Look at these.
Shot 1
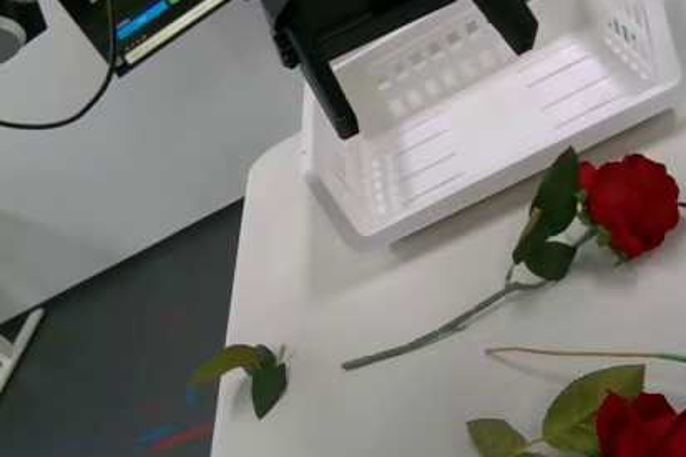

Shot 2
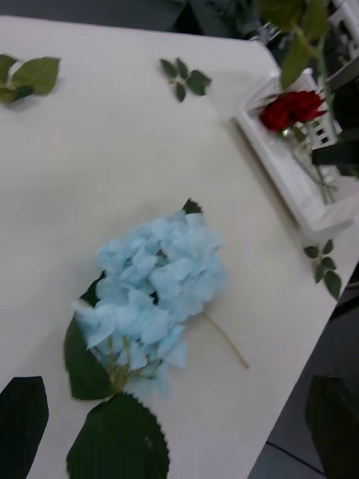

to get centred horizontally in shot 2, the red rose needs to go left.
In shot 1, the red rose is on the right.
